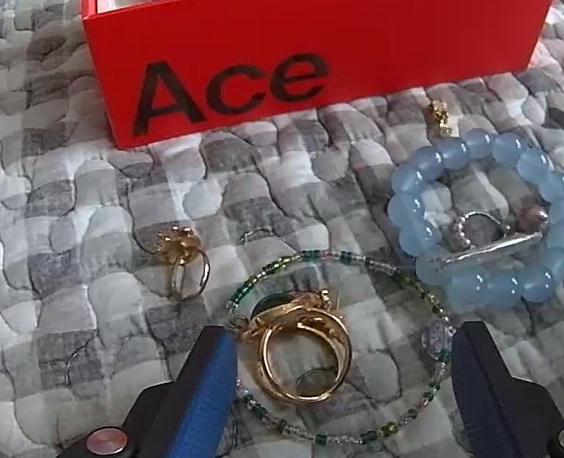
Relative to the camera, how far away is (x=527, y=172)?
18.2 centimetres

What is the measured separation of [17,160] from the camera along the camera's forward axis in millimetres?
185

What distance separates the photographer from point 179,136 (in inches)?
7.67

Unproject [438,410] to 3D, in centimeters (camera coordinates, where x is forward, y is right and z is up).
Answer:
(13.4, 4.0, -4.9)

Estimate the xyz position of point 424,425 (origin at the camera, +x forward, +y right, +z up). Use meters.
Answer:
(0.132, 0.036, -0.052)

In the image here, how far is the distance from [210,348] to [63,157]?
115mm

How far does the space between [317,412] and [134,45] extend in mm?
120

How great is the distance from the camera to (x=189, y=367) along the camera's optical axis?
10.2 centimetres

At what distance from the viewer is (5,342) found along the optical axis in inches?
5.64

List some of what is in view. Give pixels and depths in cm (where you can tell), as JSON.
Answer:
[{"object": "thin green bead bracelet", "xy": [348, 436]}, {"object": "single gold ring", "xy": [184, 257]}, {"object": "small gold charm", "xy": [439, 115], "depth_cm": 19.8}, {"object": "blue bead bracelet", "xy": [494, 283]}]

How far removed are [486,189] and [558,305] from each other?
0.163 ft

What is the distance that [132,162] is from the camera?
0.613ft

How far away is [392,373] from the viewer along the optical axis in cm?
14.1

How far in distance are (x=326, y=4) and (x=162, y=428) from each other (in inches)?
5.40

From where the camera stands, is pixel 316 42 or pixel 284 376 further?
pixel 316 42

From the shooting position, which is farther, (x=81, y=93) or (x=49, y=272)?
(x=81, y=93)

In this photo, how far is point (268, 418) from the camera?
13.3 cm

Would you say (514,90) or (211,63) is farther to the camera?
(514,90)
